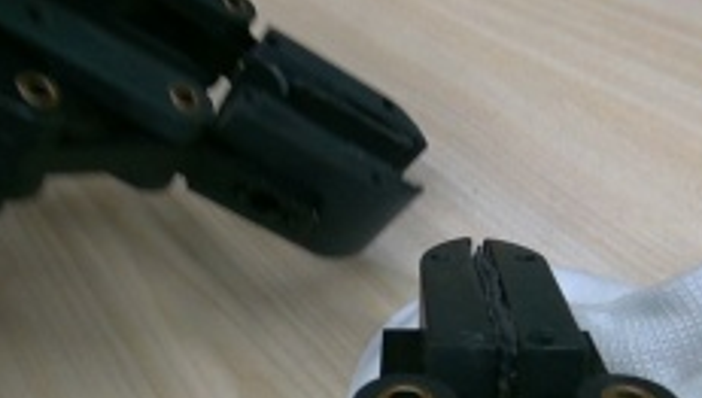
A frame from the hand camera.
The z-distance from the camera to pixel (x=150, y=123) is 0.112 meters.
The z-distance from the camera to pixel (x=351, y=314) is 0.154 meters.
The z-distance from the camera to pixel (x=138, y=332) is 0.165 meters.
